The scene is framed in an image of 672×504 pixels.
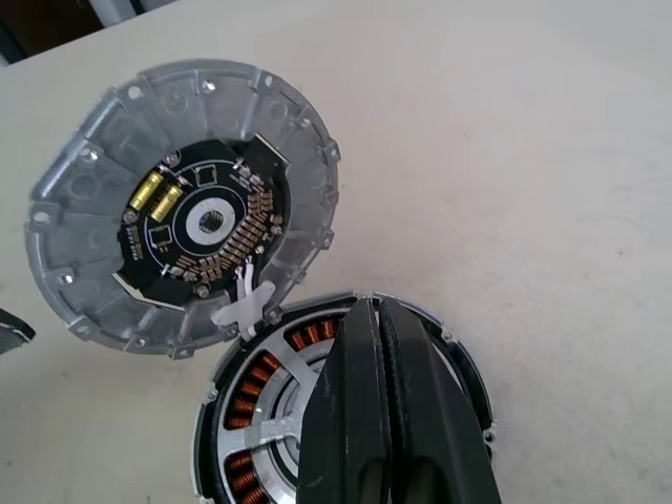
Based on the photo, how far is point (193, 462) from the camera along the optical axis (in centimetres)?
12.5

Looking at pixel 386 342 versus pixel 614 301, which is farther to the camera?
pixel 614 301

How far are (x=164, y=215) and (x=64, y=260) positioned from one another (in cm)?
2.7

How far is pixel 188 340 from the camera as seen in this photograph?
0.135 metres

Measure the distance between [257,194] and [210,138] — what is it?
0.024 metres

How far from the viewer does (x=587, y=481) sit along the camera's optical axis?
0.127 m

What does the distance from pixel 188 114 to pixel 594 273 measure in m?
0.171

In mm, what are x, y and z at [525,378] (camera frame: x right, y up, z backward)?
(72, -47, -151)

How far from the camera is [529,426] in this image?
14.0 centimetres

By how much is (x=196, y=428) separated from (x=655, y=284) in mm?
184

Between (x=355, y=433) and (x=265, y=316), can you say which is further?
(x=265, y=316)

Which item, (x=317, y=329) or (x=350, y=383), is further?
(x=317, y=329)

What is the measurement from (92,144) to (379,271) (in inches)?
5.27

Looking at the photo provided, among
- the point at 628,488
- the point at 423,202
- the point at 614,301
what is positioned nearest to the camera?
the point at 628,488

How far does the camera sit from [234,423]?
0.134 meters

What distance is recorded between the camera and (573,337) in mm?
157

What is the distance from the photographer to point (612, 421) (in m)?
0.136

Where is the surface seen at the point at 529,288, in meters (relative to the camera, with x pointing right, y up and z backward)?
(0.086, -0.016, -0.176)

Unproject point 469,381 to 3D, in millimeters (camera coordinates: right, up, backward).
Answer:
(44, -41, -128)

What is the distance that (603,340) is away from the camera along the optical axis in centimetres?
15.4

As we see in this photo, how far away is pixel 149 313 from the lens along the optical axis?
12.2cm

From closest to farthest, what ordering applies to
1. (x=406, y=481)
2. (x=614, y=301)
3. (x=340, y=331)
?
1. (x=406, y=481)
2. (x=340, y=331)
3. (x=614, y=301)
